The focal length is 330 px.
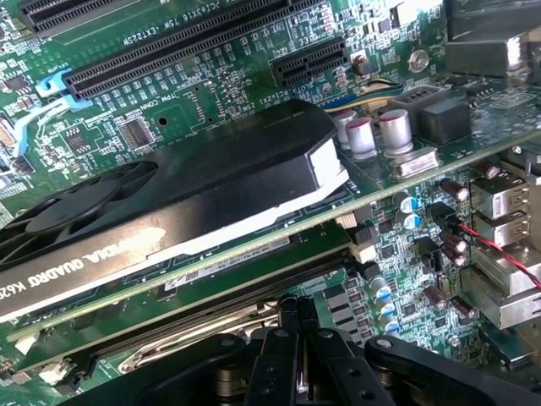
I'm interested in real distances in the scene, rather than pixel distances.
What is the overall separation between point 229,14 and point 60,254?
0.082 metres

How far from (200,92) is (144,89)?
0.020 metres

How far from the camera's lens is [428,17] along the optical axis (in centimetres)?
11.9

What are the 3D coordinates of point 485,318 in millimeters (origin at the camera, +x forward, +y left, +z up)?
(200, -131, -68)

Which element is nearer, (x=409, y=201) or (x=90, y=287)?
(x=90, y=287)

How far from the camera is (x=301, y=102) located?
0.094 m

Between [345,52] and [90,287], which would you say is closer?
[90,287]

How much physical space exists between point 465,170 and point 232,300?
12.3 centimetres

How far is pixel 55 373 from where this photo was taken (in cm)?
14.3

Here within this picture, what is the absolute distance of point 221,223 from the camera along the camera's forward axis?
6.5 centimetres

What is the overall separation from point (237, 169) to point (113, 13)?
8.1 cm

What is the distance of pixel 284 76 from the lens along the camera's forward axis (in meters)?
0.113

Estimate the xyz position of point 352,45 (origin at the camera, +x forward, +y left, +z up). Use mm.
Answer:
(120, -30, 58)

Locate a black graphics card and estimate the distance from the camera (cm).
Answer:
(212, 178), 6.5 cm

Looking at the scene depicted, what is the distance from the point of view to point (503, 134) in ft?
0.218

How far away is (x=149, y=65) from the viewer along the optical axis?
0.340 feet

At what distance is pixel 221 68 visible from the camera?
0.117 m

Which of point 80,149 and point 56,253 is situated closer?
point 56,253
